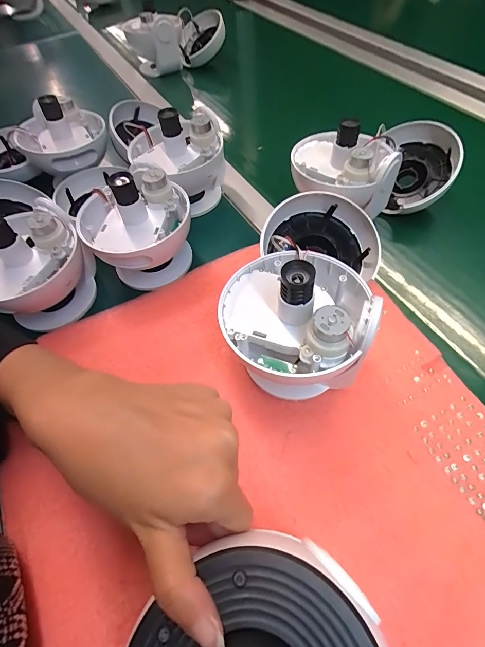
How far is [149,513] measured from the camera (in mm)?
144

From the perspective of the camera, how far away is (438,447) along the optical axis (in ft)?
0.881

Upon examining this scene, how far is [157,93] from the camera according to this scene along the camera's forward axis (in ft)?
2.644

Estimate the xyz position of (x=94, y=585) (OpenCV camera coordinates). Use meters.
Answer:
(-0.103, 0.184, 0.235)

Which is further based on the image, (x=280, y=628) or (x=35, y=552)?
(x=35, y=552)

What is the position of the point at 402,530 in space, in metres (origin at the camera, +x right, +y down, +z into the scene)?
(0.115, 0.149, 0.240)

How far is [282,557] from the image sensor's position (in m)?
0.146

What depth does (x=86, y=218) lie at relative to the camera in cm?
36.4

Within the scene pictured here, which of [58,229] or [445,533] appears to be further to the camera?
[58,229]

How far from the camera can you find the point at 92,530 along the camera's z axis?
0.836 feet

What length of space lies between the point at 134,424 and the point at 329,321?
0.446 feet

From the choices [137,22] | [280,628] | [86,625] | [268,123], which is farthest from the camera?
[268,123]

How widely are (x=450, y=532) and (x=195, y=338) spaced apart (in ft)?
0.856

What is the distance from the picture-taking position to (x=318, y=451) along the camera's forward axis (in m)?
0.272

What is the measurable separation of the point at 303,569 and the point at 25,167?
59.9 centimetres

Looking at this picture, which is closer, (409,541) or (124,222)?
(409,541)

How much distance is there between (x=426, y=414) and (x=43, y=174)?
0.583m

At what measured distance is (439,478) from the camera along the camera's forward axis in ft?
0.842

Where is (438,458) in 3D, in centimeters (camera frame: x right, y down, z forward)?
(15.5, 10.7, 26.4)

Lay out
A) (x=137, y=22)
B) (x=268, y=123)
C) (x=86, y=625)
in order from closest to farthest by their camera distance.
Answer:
(x=86, y=625) < (x=137, y=22) < (x=268, y=123)

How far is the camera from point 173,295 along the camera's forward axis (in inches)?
14.99

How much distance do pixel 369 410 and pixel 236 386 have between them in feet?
0.387
